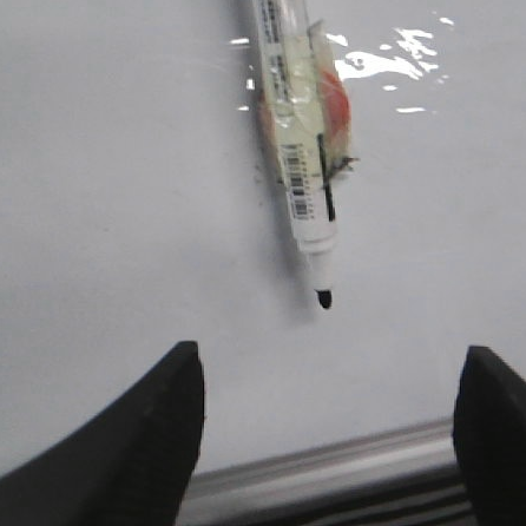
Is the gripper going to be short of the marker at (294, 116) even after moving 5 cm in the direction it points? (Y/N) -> Y
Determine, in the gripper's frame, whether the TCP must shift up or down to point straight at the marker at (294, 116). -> up
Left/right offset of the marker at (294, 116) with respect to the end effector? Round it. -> left 1 cm
